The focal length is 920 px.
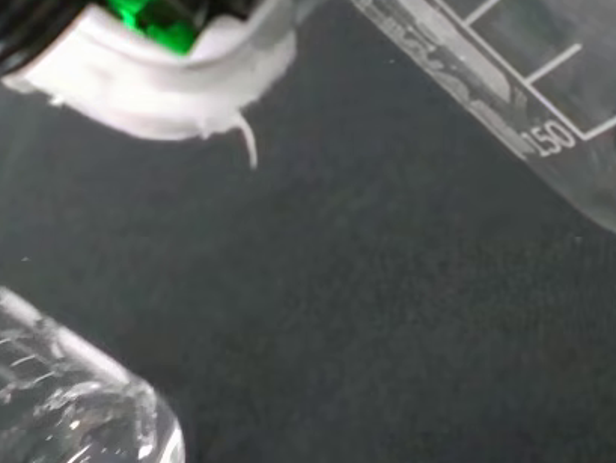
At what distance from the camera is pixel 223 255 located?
0.263m

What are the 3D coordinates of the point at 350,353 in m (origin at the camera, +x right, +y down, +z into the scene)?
(0.010, 0.029, 0.216)

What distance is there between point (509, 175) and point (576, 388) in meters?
0.062

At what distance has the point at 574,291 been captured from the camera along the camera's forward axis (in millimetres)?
193

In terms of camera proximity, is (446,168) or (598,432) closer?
(598,432)

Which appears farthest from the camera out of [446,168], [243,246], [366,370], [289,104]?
[289,104]

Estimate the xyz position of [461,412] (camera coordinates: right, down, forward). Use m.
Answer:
(0.032, 0.038, 0.191)

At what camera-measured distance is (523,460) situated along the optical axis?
0.177 metres

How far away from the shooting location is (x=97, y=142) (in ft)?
1.110

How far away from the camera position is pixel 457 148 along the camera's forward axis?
237 millimetres

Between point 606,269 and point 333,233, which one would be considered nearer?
point 606,269

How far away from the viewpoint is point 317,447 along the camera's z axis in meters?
0.206

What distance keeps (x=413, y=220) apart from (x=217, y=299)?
0.060 metres

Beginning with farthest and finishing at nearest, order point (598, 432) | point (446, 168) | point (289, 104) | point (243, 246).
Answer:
point (289, 104) > point (243, 246) > point (446, 168) > point (598, 432)

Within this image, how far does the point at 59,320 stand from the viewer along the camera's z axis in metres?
0.286

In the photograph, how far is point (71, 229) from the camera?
31.2 cm

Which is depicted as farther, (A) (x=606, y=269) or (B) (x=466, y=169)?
(B) (x=466, y=169)

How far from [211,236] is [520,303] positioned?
0.344ft

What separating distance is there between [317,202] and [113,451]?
0.084m

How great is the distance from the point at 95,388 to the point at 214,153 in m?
0.103

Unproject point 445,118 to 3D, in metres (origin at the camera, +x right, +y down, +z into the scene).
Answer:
(0.037, -0.031, 0.246)

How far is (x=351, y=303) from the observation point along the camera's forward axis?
0.225 metres
